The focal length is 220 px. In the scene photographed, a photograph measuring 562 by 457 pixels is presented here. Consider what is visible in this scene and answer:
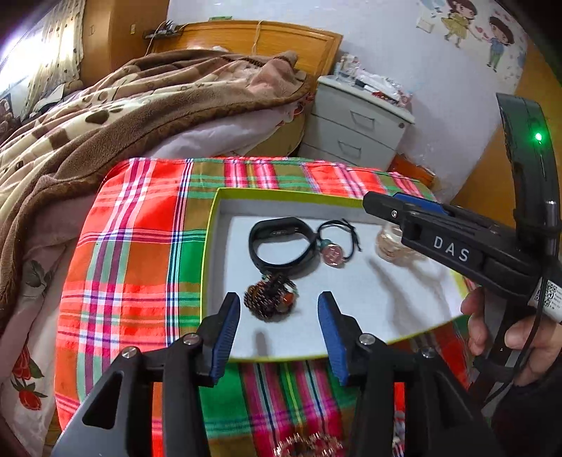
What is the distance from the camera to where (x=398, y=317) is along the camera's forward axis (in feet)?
0.594

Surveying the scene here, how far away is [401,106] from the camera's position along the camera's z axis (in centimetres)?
67.4

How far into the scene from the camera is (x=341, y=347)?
7.5 cm

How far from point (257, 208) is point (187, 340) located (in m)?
0.162

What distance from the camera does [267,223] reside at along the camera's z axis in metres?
0.198

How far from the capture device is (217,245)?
0.616 ft

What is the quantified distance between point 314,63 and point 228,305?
1230 millimetres

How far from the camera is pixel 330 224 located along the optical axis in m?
0.237

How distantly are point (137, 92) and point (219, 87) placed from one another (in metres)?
0.429

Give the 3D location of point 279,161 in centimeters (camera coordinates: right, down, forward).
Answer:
(0.1, -11.5, 29.5)

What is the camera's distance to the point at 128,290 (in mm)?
146

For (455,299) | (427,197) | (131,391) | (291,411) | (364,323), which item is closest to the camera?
(131,391)

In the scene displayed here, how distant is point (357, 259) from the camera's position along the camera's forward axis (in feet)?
0.702

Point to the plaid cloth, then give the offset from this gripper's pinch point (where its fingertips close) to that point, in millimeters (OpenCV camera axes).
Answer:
(140, 246), offset (-127, -30, 41)

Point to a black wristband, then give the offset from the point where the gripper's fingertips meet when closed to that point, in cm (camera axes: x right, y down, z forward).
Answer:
(279, 246), offset (0.1, -3.0, 7.5)

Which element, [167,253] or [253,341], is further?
[167,253]

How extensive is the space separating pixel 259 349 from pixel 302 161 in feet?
0.861

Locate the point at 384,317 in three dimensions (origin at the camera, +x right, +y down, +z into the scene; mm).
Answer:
(100, 71, 179)

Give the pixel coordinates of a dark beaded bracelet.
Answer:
[270, 297]

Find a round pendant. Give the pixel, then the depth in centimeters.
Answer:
[334,253], 19.6 centimeters

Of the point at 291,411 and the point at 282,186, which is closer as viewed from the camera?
the point at 291,411
